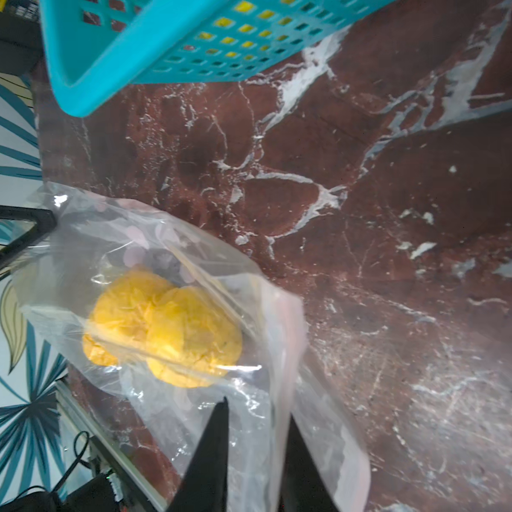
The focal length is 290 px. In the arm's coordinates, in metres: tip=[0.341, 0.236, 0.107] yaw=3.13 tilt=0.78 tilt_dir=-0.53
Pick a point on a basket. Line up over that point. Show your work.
Basket: pixel (114, 43)
Going straight down, the gripper lands at: (358, 332)
Offset right in the image: about -0.048 m
Offset up in the image: about 0.117 m
Image right, in the arm's axes = (cos(yaw), sin(yaw)) = (cos(3.13), sin(3.13)) = (-1.000, 0.012)
Image up, in the arm's axes = (-sin(yaw), cos(yaw)) = (-0.012, -1.000)
Move = offset right * image right + offset up * image up = -0.048 * (-1.000, 0.012) + 0.117 * (-0.012, -1.000) = (0.047, -0.118) m
Target = tip + move = (0.341, 0.236) + (0.047, -0.118) = (0.388, 0.118) m
Distance to move = sqrt(0.047^2 + (-0.118)^2) = 0.127 m
Lined up to begin with (within 0.02 m)? 0.127 >= 0.02, so no
